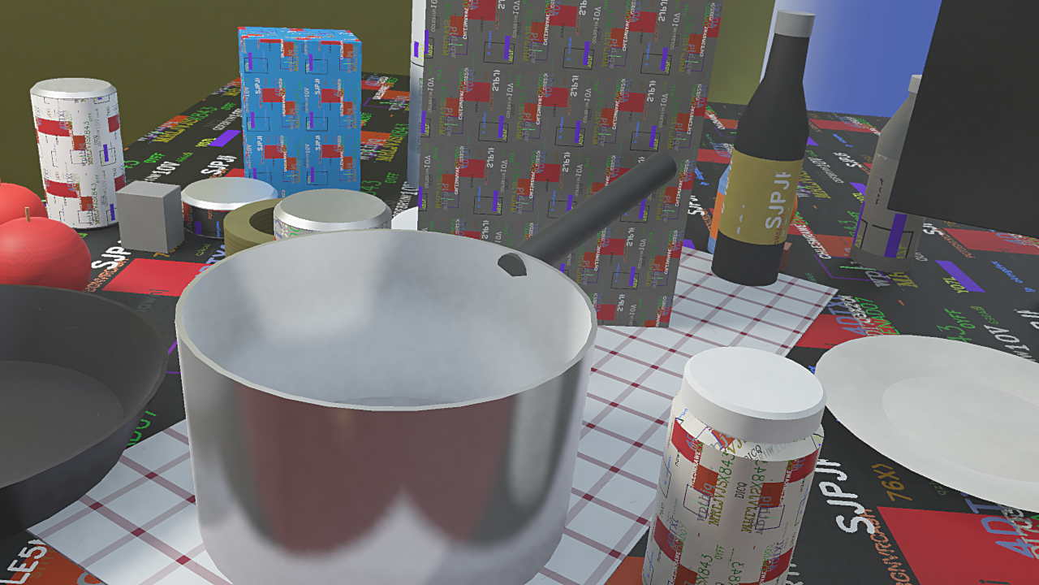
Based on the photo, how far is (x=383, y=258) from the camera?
52.7 centimetres

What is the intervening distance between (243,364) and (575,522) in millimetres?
201

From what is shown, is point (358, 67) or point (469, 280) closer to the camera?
point (469, 280)

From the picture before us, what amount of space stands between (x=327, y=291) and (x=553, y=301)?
13.6 cm

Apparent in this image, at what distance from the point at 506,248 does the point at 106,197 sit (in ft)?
1.46

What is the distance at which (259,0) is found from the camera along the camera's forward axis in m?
3.03

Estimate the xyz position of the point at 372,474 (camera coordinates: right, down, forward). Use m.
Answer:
(-0.059, 0.073, 0.356)

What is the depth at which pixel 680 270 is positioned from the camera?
81.1cm

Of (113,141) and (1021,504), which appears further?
(113,141)

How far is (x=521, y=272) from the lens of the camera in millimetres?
506

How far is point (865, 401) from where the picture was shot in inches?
23.70

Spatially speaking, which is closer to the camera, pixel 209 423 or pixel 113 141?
pixel 209 423

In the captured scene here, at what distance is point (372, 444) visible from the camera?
1.148ft

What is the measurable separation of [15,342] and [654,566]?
425mm

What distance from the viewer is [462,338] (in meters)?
0.54

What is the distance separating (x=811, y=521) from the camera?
1.615ft

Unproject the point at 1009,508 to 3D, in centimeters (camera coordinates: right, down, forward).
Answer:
(28.6, 12.6, 51.9)

